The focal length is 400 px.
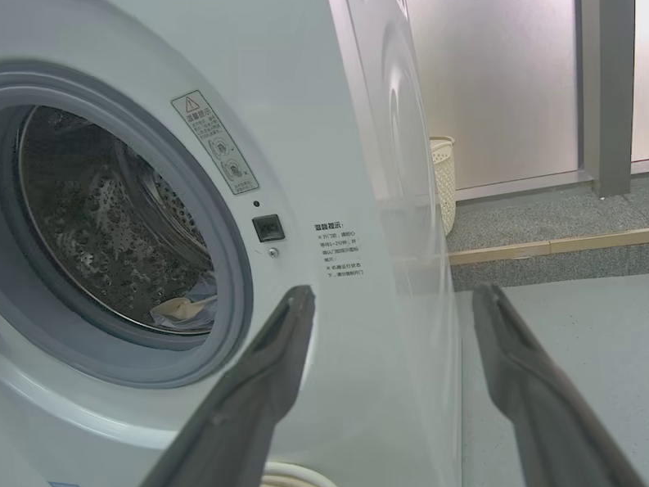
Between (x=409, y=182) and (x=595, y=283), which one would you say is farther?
(x=595, y=283)

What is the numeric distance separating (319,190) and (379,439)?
268 mm

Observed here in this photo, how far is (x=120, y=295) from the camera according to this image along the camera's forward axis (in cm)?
61.6

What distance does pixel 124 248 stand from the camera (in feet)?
2.356

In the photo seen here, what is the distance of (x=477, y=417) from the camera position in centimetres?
67.3

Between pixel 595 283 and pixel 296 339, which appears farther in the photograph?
pixel 595 283

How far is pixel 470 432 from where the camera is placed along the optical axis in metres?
0.651

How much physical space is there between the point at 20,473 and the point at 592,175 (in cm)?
139.6

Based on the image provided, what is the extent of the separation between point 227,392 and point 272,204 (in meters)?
0.267

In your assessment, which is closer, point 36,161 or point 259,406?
point 259,406

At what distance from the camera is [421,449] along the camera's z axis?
1.306 ft

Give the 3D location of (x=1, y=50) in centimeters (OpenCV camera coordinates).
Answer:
(-25.2, -15.2, 34.6)

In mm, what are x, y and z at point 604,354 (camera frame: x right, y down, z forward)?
(544, 220, 710)

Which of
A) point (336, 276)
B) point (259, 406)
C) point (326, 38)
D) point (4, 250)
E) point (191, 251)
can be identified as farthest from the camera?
point (191, 251)

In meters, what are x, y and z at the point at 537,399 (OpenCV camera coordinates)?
(0.041, 0.030, 0.072)

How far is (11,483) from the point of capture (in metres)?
0.680

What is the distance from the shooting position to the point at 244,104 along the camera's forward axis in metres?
0.289

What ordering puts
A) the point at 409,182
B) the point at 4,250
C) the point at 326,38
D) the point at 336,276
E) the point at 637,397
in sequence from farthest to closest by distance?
the point at 637,397 > the point at 4,250 > the point at 409,182 > the point at 336,276 > the point at 326,38

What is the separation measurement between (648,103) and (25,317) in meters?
1.401

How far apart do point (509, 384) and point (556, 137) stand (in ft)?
4.196

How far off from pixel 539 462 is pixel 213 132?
0.311 meters

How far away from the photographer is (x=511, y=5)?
1.007 meters

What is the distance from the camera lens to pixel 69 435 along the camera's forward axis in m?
0.558
